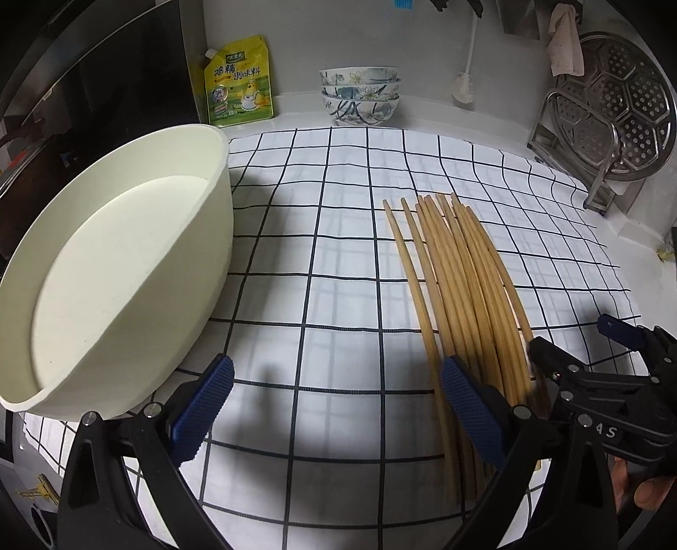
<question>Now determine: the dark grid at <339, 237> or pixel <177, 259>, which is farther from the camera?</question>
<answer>I think the dark grid at <339, 237>.</answer>
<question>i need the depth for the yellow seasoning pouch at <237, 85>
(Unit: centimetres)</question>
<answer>Its depth is about 33.7 centimetres.</answer>
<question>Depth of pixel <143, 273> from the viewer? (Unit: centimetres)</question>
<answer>About 7.9 centimetres from the camera.</answer>
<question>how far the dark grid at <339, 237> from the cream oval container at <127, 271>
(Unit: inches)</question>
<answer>I get 6.8 inches.</answer>
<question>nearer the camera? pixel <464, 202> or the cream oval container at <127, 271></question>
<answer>Going with the cream oval container at <127, 271>.</answer>
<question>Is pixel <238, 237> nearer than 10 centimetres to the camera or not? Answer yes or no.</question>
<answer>No.</answer>
